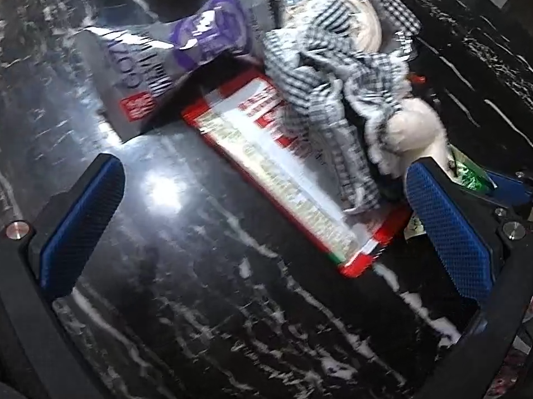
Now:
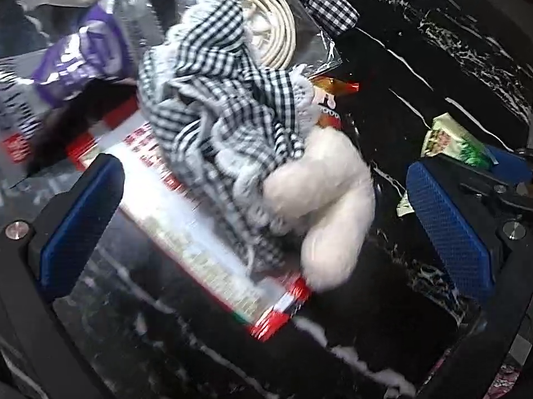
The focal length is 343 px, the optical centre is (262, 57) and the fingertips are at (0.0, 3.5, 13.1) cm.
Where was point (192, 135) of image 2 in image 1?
[326, 92]
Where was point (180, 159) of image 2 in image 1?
[320, 108]
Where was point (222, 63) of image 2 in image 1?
[342, 43]
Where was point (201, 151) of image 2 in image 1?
[336, 103]
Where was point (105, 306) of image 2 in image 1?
[213, 252]
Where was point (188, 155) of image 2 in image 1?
[327, 104]
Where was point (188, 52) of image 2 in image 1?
[317, 32]
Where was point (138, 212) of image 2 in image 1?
[250, 167]
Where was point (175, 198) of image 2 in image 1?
[285, 154]
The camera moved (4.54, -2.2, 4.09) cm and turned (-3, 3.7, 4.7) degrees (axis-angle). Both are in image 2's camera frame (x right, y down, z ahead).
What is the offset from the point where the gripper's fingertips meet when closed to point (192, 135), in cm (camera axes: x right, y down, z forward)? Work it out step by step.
Match in image 1: (326, 92)
Lens distortion: small
Corrected for the turn = (326, 92) rotated by (3, -3.7, -4.7) degrees = (305, 69)
Disparity in x = 305 - 192 = 113 px
Pixels from centre = 305 - 262 = 43 px
Depth = (focal length × move right - pixels from centre × move ahead) / disparity = (343 × 4.54 - 43 × 4.09) / 113 = (1557.22 - 175.87) / 113 = 1381.35 / 113 = 12.2 cm
Right of the camera ≈ -2.6 cm
Down from the camera ≈ 2.9 cm
Offset = (right, down, depth) - fingertips = (-2.6, 2.9, 12.2) - (0.0, 3.5, 13.1) = (-2.6, -0.6, -0.9) cm
Between the fingers? maybe
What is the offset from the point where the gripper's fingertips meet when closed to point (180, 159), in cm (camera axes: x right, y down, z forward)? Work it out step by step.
Match in image 1: (320, 108)
Lens distortion: small
Corrected for the turn = (320, 108) rotated by (3, -3.7, -4.7) degrees = (300, 85)
Disparity in x = 300 - 180 = 120 px
Pixels from centre = 300 - 262 = 38 px
Depth = (focal length × move right - pixels from centre × move ahead) / disparity = (343 × 4.54 - 38 × 4.09) / 120 = (1557.22 - 155.42) / 120 = 1401.8 / 120 = 11.7 cm
Right of the camera ≈ -2.9 cm
Down from the camera ≈ 3.6 cm
Offset = (right, down, depth) - fingertips = (-2.9, 3.6, 11.7) - (0.0, 3.5, 13.1) = (-2.9, 0.1, -1.4) cm
Between the fingers? maybe
